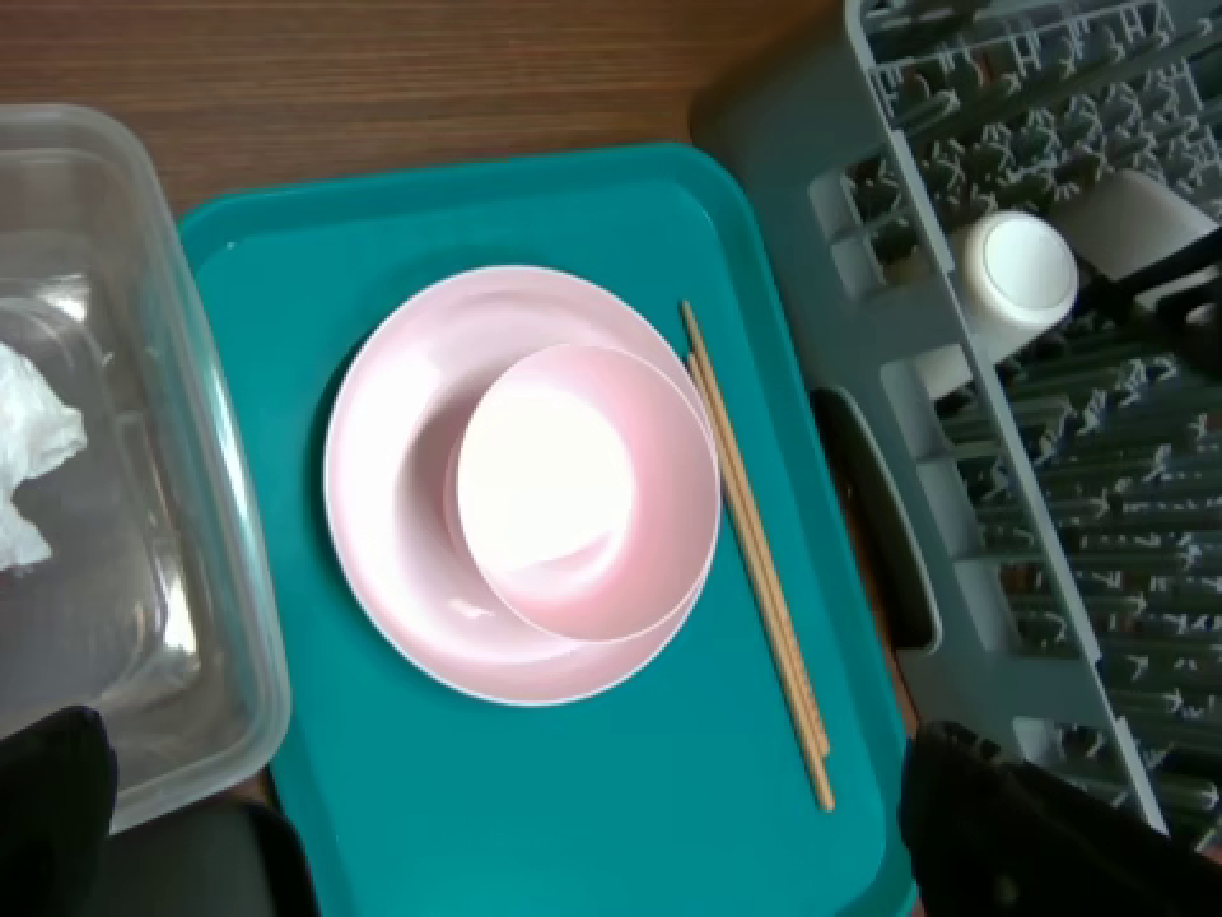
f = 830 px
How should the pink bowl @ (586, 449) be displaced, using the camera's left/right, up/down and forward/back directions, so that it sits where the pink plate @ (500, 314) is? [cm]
Left by 3.9 centimeters / up by 5.9 centimeters / back by 1.4 centimeters

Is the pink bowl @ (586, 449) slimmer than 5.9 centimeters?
No

